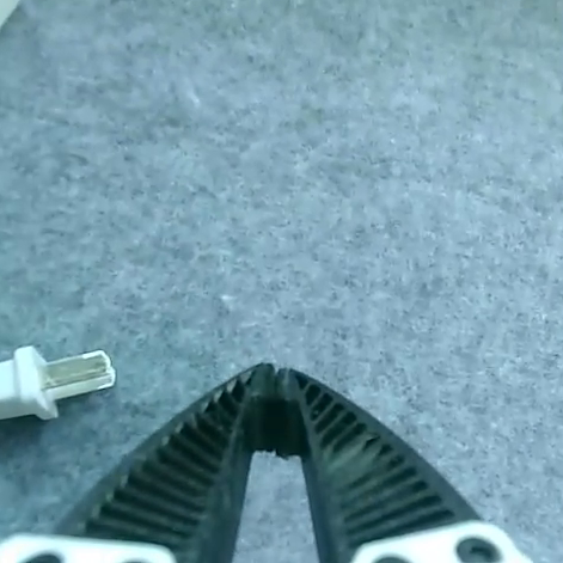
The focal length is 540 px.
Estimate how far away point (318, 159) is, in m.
0.18
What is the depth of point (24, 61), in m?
0.17
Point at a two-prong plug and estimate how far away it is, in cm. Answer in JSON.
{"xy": [23, 387], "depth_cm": 12.1}
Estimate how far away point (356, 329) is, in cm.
16.3
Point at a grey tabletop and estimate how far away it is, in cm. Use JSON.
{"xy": [459, 169], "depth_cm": 19.0}
